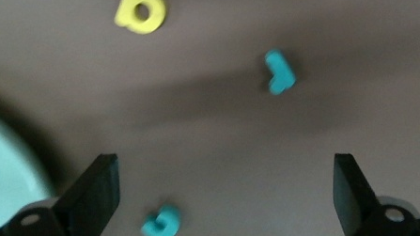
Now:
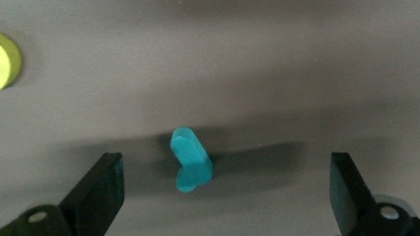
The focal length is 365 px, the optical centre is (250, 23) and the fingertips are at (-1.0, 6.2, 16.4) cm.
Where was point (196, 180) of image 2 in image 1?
[284, 84]
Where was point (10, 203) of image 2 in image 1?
[164, 100]
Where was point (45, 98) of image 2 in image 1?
[183, 34]
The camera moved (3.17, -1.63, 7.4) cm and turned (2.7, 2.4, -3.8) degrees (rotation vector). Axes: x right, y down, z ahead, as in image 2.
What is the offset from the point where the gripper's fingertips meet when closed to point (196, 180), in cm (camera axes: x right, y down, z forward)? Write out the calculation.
In image 1: (284, 84)
Lens distortion: small
Without the rotation = (284, 84) rotated by (-2.7, -2.4, 3.8) degrees = (264, 103)
Disparity in y = 103 − 180 = -77 px
Pixels from centre = 103 − 23 = 80 px
Depth = (focal length × move down − pixels from centre × move ahead) / disparity = (365 × (-1.63) − 80 × 7.4) / (-77) = (-594.95 − 592) / (-77) = -1186.95 / (-77) = 15.4 cm
Right of the camera = (x − centre x) × depth / focal length = (196 − 250) × 15.4 / 365 = -2.3 cm
Down from the camera = (y − centre y) × depth / focal length = (180 − 23) × 15.4 / 365 = 6.6 cm
Offset = (right, down, depth) − fingertips = (-2.3, 6.6, 15.4) − (-1.0, 6.2, 16.4) = (-1.3, 0.4, -1.0) cm
Between the fingers? yes
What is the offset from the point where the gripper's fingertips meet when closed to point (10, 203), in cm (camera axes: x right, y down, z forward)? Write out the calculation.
In image 1: (164, 100)
Lens distortion: small
Without the rotation = (164, 100) rotated by (-2.7, -2.4, 3.8) degrees = (141, 113)
Disparity in x = 141 − 10 = 131 px
Pixels from centre = 141 − 250 = -109 px
Depth = (focal length × move right − pixels from centre × move ahead) / disparity = (365 × 3.17 − (-109) × 7.4) / 131 = (1157.05 − (-806.6)) / 131 = 1963.65 / 131 = 15.0 cm
Right of the camera = (x − centre x) × depth / focal length = (10 − 250) × 15.0 / 365 = -9.9 cm
Down from the camera = (y − centre y) × depth / focal length = (203 − 23) × 15.0 / 365 = 7.4 cm
Offset = (right, down, depth) − fingertips = (-9.9, 7.4, 15.0) − (-1.0, 6.2, 16.4) = (-8.9, 1.2, -1.4) cm
Between the fingers? no
